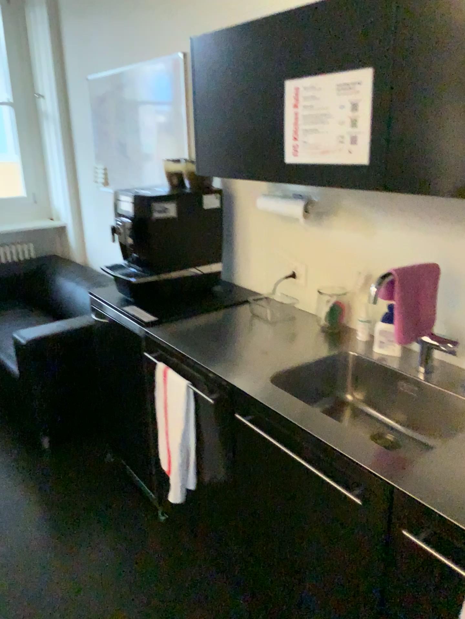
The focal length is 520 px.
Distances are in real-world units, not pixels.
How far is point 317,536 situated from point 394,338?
62cm

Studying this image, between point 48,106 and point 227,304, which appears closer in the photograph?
point 227,304

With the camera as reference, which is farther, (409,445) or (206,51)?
(206,51)

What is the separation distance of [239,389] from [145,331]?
1.97 ft

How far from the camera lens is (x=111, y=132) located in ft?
10.7

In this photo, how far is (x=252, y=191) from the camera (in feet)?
7.29

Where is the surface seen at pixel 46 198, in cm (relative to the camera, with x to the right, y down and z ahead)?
(-157, -88, 435)

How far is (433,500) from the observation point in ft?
3.23

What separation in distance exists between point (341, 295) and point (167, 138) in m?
1.36

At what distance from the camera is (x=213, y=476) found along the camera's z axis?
1748 mm

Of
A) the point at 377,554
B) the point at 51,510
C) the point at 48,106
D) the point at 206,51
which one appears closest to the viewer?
the point at 377,554

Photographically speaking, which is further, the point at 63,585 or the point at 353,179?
the point at 63,585

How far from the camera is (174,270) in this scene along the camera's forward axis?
218cm

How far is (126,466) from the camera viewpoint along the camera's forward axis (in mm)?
2533

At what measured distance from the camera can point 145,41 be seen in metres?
2.73

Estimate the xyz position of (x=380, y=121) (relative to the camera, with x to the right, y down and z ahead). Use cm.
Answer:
(35, -43, 120)

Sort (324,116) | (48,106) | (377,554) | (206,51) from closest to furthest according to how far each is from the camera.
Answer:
(377,554)
(324,116)
(206,51)
(48,106)

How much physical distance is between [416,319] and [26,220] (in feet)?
12.2

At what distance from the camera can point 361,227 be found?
1.76 metres

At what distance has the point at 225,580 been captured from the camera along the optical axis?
1.88 metres

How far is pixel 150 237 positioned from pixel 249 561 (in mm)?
1280

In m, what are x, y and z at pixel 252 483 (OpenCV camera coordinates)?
(0.06, 0.53, 1.52)

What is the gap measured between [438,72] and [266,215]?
114 cm
